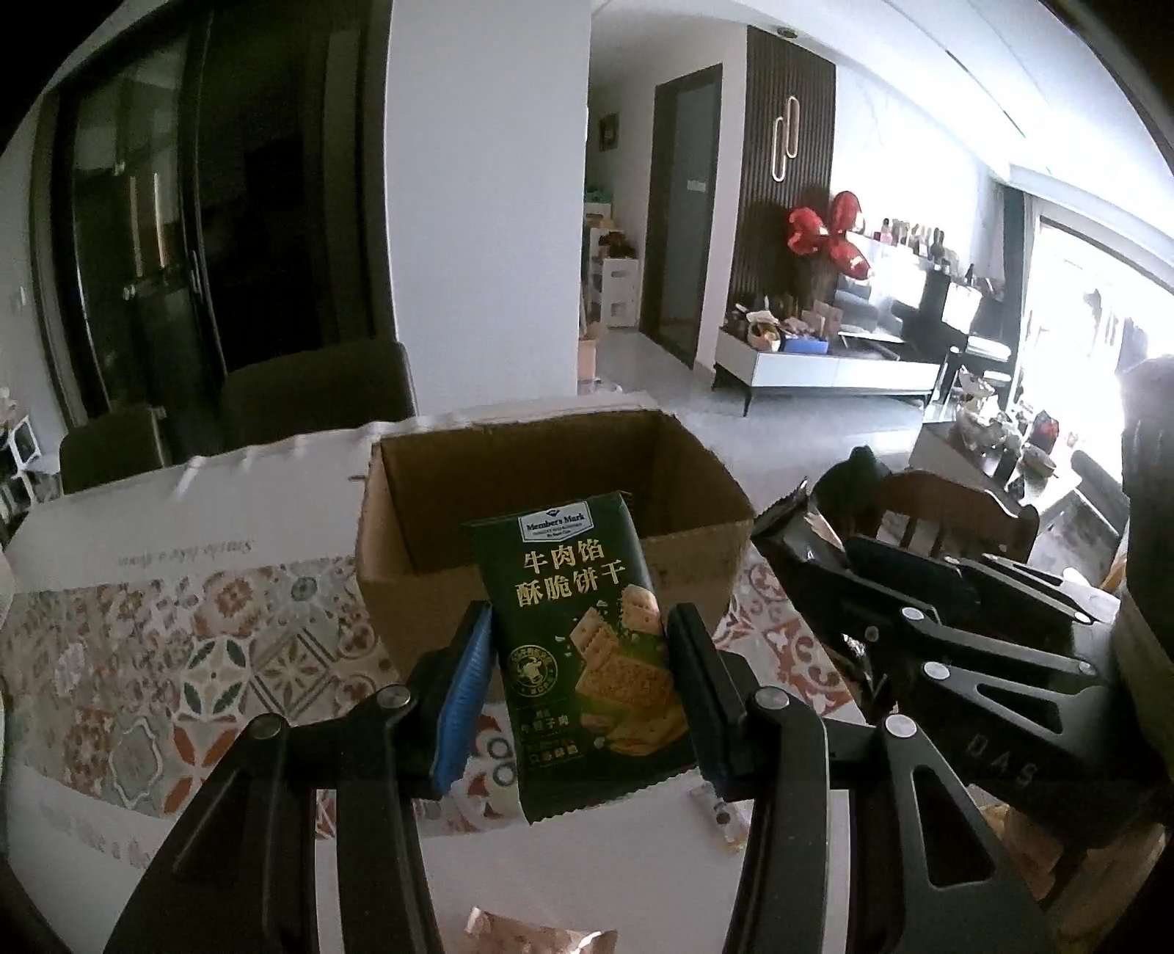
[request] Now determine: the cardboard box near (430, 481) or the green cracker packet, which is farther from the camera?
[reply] cardboard box
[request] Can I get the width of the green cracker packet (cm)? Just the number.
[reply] 4.3
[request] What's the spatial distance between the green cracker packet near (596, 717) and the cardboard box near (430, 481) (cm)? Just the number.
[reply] 27.5
